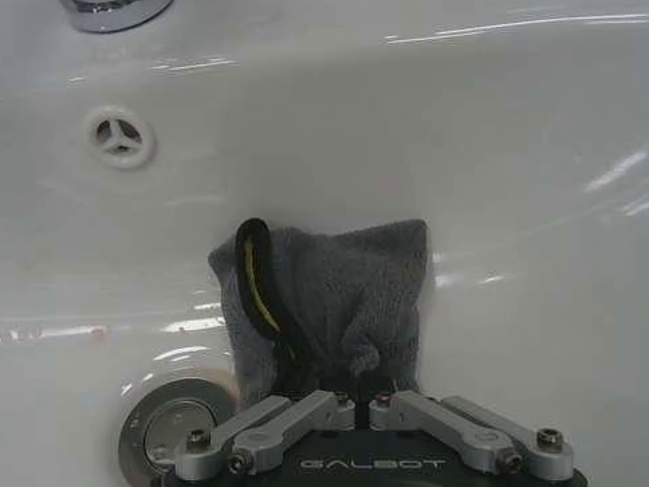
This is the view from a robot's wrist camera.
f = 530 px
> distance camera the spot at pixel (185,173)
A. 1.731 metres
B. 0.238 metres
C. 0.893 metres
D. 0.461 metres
B
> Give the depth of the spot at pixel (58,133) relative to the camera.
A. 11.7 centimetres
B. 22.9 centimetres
B
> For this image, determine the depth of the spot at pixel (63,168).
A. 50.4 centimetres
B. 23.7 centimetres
B
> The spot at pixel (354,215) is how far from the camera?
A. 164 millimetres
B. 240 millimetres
B
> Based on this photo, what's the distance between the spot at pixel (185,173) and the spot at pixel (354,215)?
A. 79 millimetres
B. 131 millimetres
A
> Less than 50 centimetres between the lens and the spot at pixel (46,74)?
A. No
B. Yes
B
